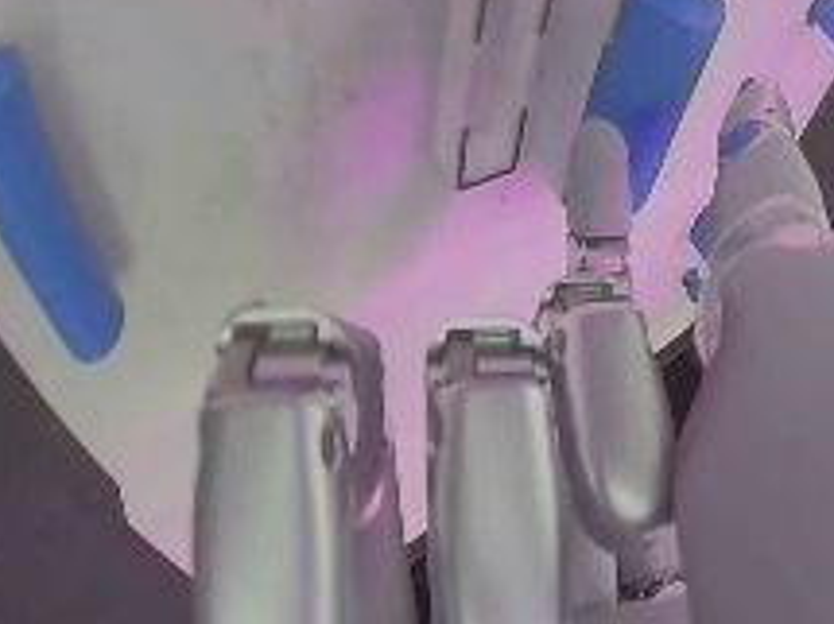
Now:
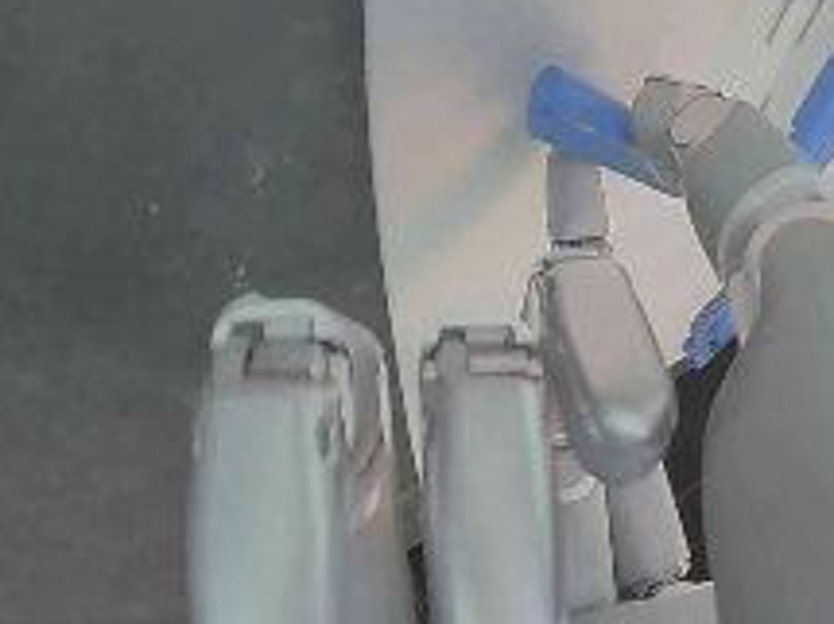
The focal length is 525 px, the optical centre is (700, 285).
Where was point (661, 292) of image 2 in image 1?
hidden
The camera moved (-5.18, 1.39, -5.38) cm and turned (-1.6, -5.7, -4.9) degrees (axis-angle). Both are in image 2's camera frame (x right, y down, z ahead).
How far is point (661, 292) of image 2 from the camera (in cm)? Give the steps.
Same point in image 1: hidden, so can't triangulate
Estimated depth ≈ 27.9 cm
